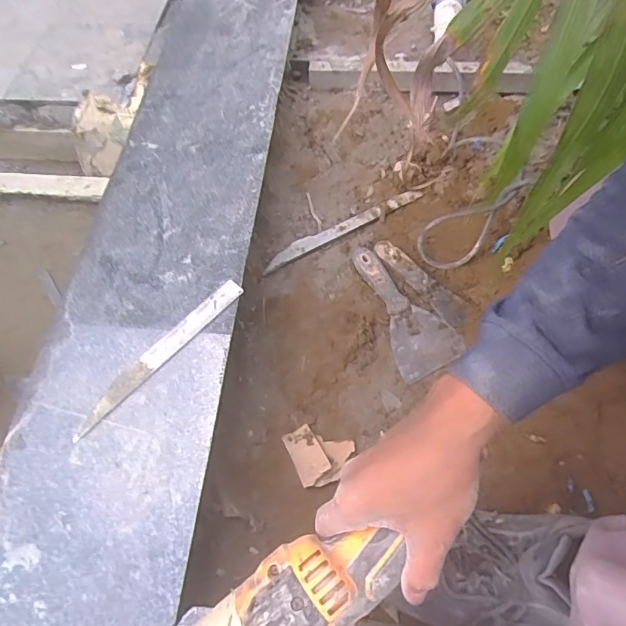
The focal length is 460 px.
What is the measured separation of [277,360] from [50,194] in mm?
1994

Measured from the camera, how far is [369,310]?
641 mm

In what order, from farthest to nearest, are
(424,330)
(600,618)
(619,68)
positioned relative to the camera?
1. (424,330)
2. (600,618)
3. (619,68)

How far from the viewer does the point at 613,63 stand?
147mm

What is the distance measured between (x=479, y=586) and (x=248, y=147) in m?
0.586

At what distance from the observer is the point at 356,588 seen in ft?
0.954

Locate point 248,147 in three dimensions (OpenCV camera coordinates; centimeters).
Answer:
(-9.0, -23.2, 64.5)

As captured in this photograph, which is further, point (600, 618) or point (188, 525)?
point (188, 525)

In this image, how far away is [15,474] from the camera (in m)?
0.452

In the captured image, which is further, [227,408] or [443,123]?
[443,123]

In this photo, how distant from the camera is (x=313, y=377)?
613mm

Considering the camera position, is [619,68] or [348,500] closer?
[619,68]

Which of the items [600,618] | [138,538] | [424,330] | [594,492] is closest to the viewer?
[600,618]

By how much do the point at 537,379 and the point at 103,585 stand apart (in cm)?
39.8

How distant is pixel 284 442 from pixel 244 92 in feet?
1.703

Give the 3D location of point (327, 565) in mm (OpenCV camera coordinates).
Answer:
(9, 162, 295)

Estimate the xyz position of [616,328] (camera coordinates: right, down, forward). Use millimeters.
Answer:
(179, 9, 271)

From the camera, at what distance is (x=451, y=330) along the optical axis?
0.615m

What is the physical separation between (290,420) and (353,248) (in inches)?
10.51

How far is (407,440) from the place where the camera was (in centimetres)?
28.9

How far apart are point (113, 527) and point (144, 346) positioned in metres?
0.182

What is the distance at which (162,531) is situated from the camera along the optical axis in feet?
1.379

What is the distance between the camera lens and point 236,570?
51.6 cm
